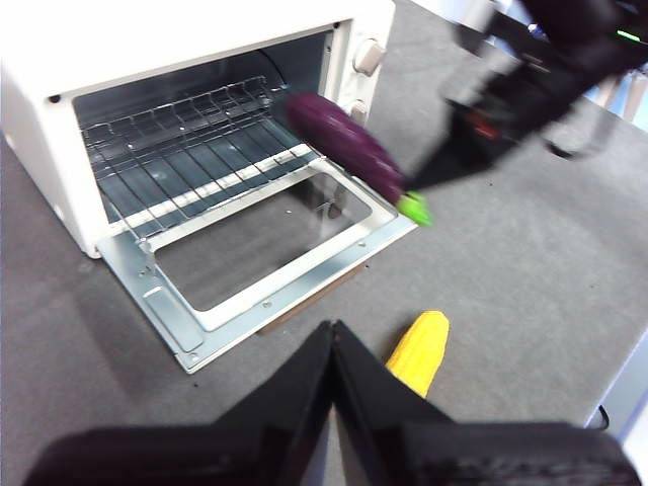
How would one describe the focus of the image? The tabletop and appliance are fairly sharp, whereas the robotic arm at the upper right and the gripper at the bottom edge are blurred.
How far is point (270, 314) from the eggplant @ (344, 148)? 15.5 cm.
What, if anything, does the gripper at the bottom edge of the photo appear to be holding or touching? The gripper at the bottom edge does not clearly hold anything, although a yellow elongated object lies just beyond its fingers.
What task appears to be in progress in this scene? Robotic arms appear to be moving food-shaped items into or out of an open toaster oven.
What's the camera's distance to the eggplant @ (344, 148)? 36.7 cm.
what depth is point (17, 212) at 49.3 cm.
